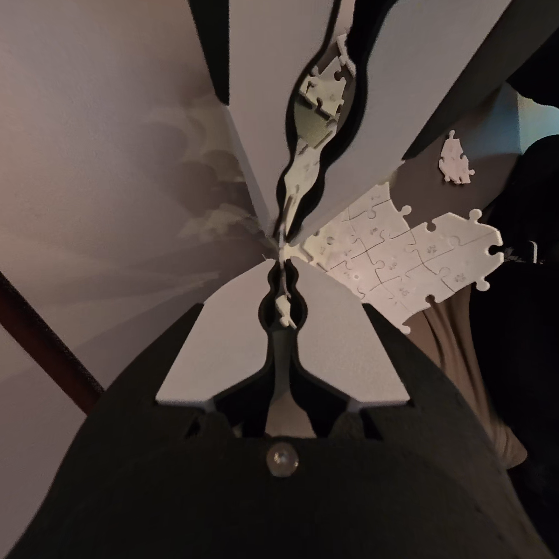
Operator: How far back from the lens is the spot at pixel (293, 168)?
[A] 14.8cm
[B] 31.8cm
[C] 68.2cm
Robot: [A]
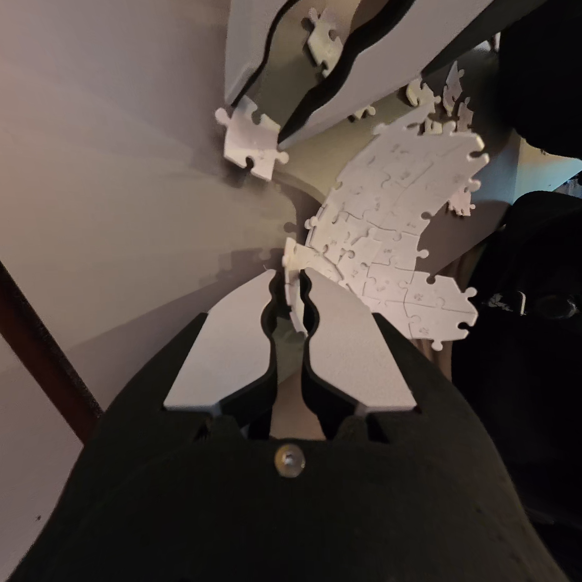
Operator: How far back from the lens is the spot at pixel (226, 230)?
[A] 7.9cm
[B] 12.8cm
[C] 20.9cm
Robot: [B]
